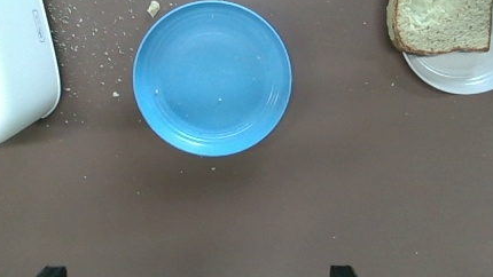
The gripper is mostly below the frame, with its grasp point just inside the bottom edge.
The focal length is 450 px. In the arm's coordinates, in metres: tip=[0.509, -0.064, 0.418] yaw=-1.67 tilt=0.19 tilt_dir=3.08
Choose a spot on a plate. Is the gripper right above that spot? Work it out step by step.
Plate: pixel (213, 65)
Going straight down, the gripper lands at: (217, 67)
Offset right in the picture ≈ -0.004 m
Offset up in the picture ≈ 0.002 m
Picture right, in the arm's axes = (cos(yaw), sin(yaw)) = (cos(-1.67), sin(-1.67)) = (-0.099, -0.995)
Picture up, in the arm's axes = (-sin(yaw), cos(yaw)) = (0.995, -0.099)
Move = offset right * picture right + offset up * picture up = -0.004 * (-0.099, -0.995) + 0.002 * (0.995, -0.099) = (0.002, 0.004) m
Target = tip + move = (0.509, -0.064) + (0.002, 0.004) = (0.511, -0.060) m
Distance to move = sqrt(0.002^2 + 0.004^2) = 0.004 m
Lined up (within 0.02 m)? 0.004 < 0.02, so yes
